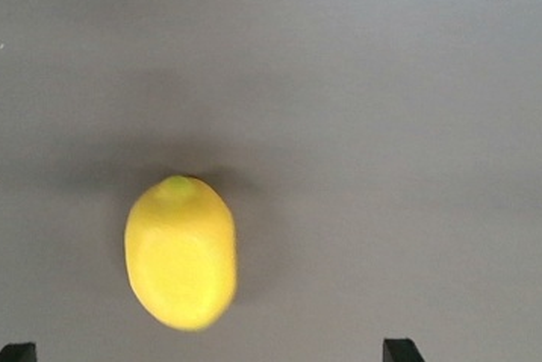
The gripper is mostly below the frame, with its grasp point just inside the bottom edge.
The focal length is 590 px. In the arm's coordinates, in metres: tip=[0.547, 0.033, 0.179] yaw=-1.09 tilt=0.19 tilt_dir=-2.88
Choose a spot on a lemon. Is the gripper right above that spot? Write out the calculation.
Lemon: at (179, 232)
Where the gripper would land: (239, 145)
Error right in the image ≈ -0.030 m
Error up in the image ≈ -0.032 m
Image right, in the arm's axes = (cos(yaw), sin(yaw)) = (cos(-1.09), sin(-1.09)) = (0.462, -0.887)
Image up, in the arm's axes = (-sin(yaw), cos(yaw)) = (0.887, 0.462)
Move = error right × image right + error up × image up = -0.030 × (0.462, -0.887) + (-0.032) × (0.887, 0.462) = (-0.042, 0.012) m
Goal = tip + move = (0.547, 0.033) + (-0.042, 0.012) = (0.505, 0.045) m
Length of the move = √((-0.042)² + 0.012²) = 0.044 m
Lined up (within 0.02 m)? 0.044 ≥ 0.02, so no
